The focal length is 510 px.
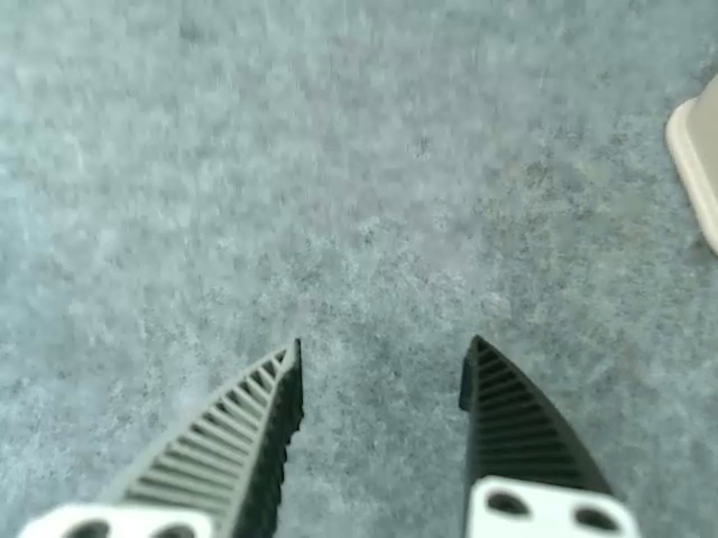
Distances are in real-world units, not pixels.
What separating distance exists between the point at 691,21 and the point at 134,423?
0.256 m

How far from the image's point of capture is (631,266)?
6.79 inches

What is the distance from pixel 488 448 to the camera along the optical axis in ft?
0.296

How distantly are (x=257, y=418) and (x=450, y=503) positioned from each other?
0.084 metres

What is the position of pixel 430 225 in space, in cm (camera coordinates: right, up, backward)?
(2.6, 1.6, -18.2)

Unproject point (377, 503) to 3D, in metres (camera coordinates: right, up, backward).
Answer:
(0.006, -0.071, -0.155)

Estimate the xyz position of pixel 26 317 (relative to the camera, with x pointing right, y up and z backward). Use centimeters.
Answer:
(-11.8, -1.7, -18.1)

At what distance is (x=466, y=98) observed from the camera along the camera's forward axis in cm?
19.7

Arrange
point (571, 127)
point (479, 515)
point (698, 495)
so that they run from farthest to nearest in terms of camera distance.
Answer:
point (571, 127), point (698, 495), point (479, 515)

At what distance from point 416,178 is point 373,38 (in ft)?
0.220

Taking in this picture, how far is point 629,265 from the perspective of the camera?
17.3 centimetres

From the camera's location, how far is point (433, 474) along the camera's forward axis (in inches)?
6.16

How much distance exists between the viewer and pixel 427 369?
16.6cm

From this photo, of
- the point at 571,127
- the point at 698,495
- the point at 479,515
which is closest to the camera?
the point at 479,515

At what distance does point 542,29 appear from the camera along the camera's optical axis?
20.3 cm

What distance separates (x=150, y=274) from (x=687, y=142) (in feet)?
0.638

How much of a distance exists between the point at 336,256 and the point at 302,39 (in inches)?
3.85

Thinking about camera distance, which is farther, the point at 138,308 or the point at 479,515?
the point at 138,308

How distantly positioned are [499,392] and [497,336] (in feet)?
0.212

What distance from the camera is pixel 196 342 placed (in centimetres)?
17.4

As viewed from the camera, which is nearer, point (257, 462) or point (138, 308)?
point (257, 462)

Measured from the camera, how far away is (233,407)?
0.329 ft

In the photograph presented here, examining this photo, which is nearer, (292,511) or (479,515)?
(479,515)
